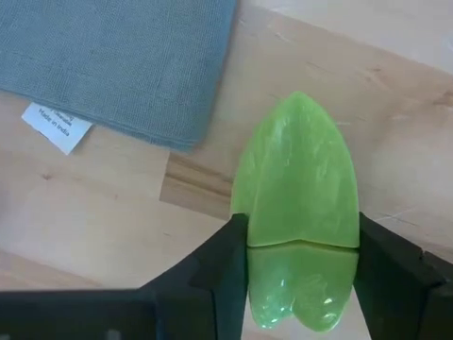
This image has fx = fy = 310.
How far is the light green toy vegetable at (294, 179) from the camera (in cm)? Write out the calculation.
True span ≈ 7.1 cm
Endpoints: (294, 93), (294, 314)
Apparent span = 314 - 93 = 221 px
Depth = focal length * true span / apparent span = 310 * 7.1 / 221 = 10.0 cm
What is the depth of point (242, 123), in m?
0.123
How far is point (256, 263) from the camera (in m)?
0.094
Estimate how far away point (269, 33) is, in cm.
11.3
